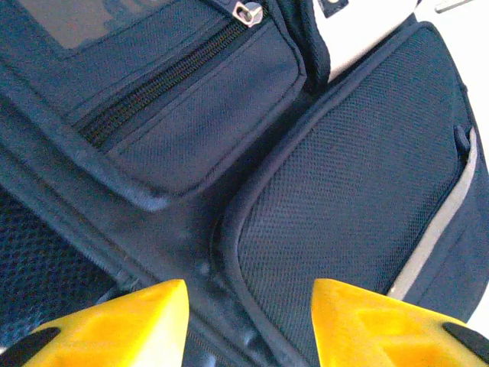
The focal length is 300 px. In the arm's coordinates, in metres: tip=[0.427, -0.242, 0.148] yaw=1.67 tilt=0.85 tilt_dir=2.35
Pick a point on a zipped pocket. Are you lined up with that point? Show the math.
Zipped pocket: pixel (190, 99)
Spot straight below the gripper: (187, 272)
Offset right in the picture ≈ -0.002 m
Offset up in the picture ≈ 0.070 m
Picture right, in the arm's axes = (cos(yaw), sin(yaw)) = (cos(1.67), sin(1.67)) = (-0.099, 0.995)
Picture up, in the arm's axes = (-sin(yaw), cos(yaw)) = (-0.995, -0.099)
Move = offset right · picture right + offset up · picture up = -0.002 · (-0.099, 0.995) + 0.070 · (-0.995, -0.099) = (-0.069, -0.009) m
Target = tip + move = (0.427, -0.242) + (-0.069, -0.009) = (0.358, -0.251) m
Length of the move = √((-0.069)² + (-0.009)²) = 0.070 m
Lined up (within 0.02 m)? 0.070 ≥ 0.02, so no
